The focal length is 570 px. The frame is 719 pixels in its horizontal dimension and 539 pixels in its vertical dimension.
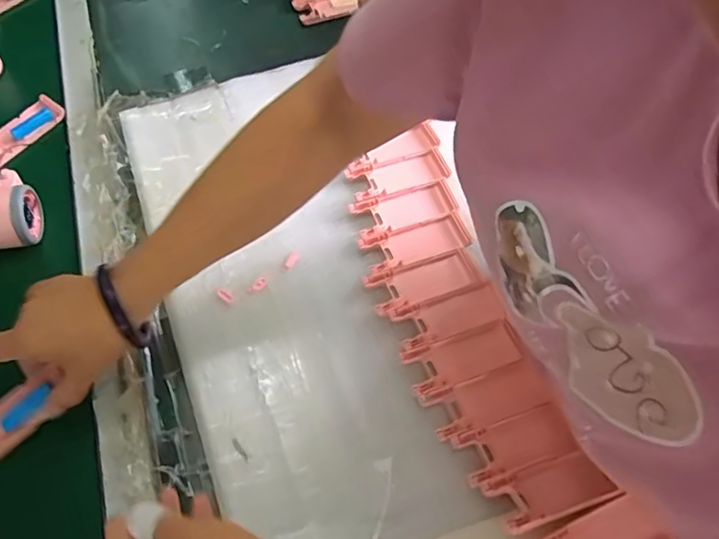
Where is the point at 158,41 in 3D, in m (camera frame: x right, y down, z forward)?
(-0.253, -0.288, 0.677)

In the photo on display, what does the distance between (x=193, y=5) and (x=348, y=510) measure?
2.072 feet

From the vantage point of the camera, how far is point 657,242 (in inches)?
9.61

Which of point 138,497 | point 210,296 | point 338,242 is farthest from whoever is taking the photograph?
point 338,242

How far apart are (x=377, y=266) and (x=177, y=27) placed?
1.385ft

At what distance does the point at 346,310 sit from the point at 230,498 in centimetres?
19.1

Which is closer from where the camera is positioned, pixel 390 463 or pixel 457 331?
pixel 390 463

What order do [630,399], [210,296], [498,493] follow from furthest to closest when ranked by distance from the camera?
[210,296], [498,493], [630,399]

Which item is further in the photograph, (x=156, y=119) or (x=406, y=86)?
(x=156, y=119)

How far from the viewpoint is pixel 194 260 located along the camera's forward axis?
0.41 metres

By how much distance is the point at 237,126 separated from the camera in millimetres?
611

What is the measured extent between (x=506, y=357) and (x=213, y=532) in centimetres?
29.2

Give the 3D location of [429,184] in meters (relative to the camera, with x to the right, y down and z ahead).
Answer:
(0.067, -0.087, 0.596)

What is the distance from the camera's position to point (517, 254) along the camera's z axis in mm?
307

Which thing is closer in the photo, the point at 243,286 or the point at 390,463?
the point at 390,463

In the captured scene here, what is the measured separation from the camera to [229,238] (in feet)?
1.35

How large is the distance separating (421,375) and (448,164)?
8.72 inches

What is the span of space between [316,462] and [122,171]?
1.124 ft

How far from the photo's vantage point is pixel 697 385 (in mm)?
253

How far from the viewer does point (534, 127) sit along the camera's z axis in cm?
27.4

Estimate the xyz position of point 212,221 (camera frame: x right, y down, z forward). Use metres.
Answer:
(-0.107, -0.035, 0.401)

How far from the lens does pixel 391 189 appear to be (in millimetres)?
593

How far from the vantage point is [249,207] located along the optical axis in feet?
1.32
